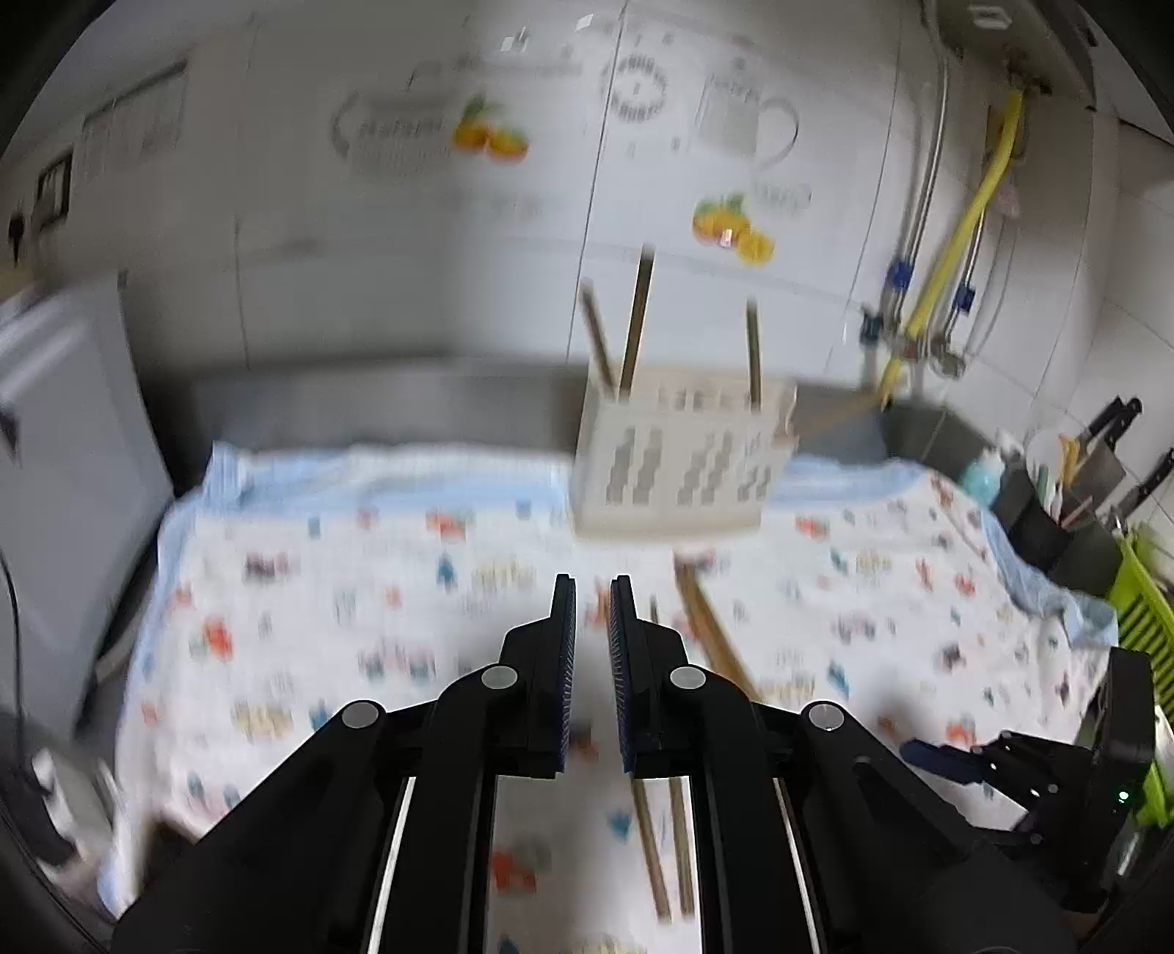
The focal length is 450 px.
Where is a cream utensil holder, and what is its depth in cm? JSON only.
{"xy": [679, 459], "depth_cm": 35.1}
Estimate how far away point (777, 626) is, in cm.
34.0
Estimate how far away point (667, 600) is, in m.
0.352
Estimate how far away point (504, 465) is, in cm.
43.3
